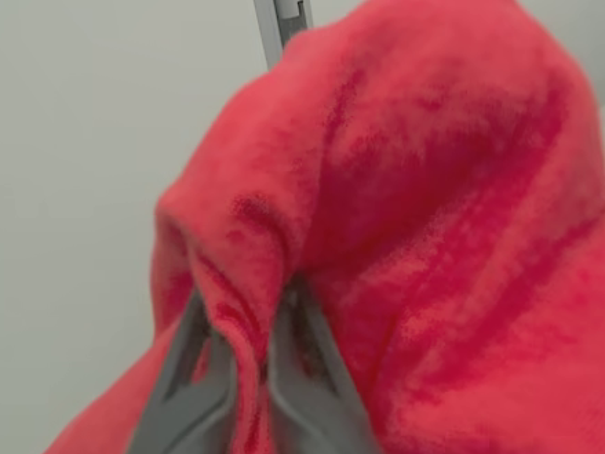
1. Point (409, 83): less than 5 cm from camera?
no
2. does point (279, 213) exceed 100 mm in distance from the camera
no
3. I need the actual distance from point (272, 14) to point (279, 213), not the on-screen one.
69.8 cm
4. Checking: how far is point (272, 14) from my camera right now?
74.4 cm
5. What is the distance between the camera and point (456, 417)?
8.6 cm
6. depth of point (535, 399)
8.7 cm
